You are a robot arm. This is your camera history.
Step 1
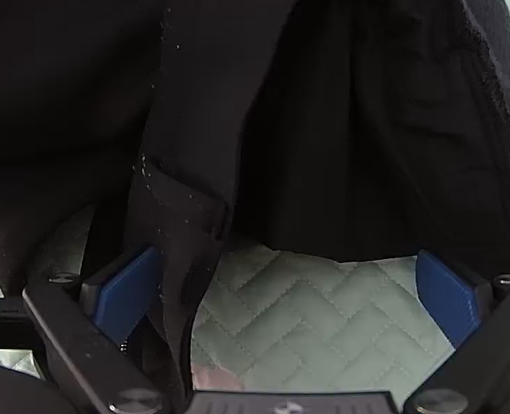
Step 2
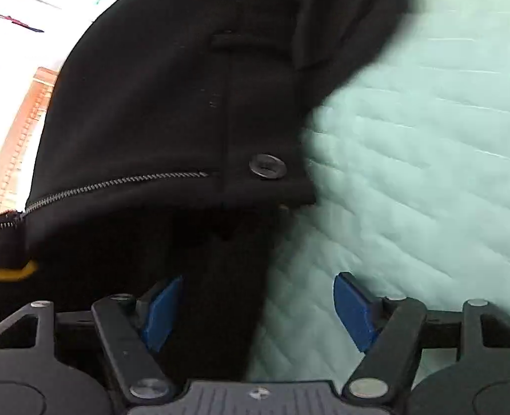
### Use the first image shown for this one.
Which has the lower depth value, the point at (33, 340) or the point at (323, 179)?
the point at (33, 340)

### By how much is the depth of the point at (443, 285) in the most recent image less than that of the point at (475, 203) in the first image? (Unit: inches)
1.8 inches

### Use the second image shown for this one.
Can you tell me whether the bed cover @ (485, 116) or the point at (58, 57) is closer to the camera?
the bed cover @ (485, 116)

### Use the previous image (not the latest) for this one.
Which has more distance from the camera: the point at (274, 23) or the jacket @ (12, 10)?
the jacket @ (12, 10)

